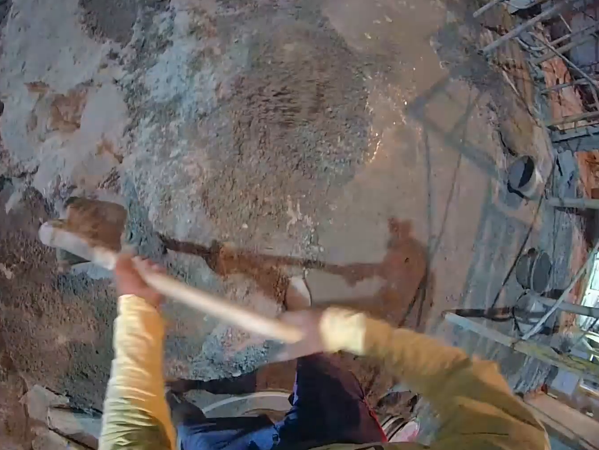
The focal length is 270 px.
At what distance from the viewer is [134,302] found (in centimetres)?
37.4

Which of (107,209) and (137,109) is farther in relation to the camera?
(137,109)

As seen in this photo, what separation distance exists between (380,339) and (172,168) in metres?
0.64

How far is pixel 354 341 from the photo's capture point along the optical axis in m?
0.40

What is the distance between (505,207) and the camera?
4.517 ft

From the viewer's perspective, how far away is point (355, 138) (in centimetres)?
110.8

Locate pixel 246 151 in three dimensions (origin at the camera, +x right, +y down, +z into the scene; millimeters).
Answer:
(-153, -220, 784)

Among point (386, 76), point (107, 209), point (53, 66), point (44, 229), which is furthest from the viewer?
point (386, 76)

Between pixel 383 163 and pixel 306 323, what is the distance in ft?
3.11

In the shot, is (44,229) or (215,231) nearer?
(44,229)

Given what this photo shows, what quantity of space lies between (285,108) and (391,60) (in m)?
0.82

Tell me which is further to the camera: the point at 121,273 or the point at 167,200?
the point at 167,200

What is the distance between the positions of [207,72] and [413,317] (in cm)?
134.1

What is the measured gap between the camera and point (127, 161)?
73.0cm

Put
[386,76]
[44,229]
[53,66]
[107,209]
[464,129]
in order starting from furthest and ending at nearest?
[464,129], [386,76], [53,66], [107,209], [44,229]

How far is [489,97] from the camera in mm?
1350

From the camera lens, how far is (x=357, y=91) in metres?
1.11

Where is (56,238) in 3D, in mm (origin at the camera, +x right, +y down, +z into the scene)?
(-486, 28, 389)

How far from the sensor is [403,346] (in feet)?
1.20

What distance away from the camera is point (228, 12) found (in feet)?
2.75

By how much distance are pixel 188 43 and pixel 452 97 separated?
1.42 m

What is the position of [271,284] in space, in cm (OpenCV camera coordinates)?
(-9.6, 21.3, 95.6)

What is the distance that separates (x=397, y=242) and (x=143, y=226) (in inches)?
41.27
